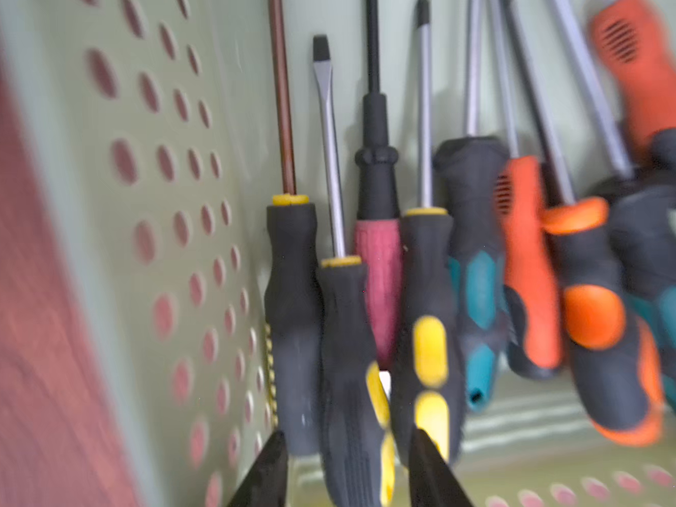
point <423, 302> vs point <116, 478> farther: point <116, 478>
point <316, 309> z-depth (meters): 0.12
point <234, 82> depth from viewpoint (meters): 0.13
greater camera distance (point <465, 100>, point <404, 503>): point <404, 503>
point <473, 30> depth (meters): 0.12
